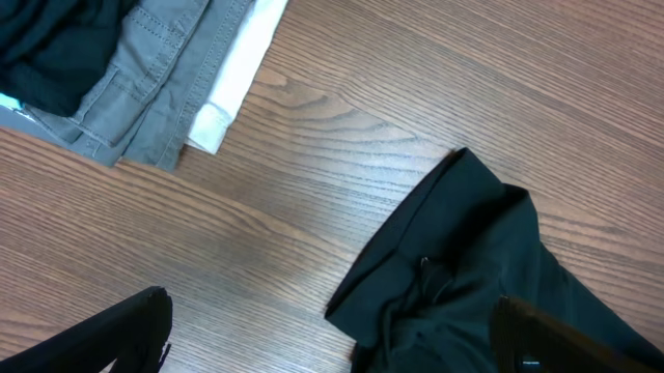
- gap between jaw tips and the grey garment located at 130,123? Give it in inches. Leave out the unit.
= 8.6
